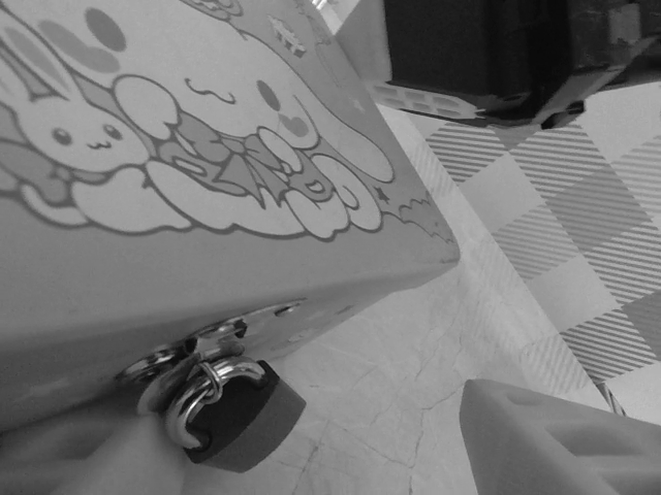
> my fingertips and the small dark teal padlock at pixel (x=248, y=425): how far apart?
Roughly 0.8in
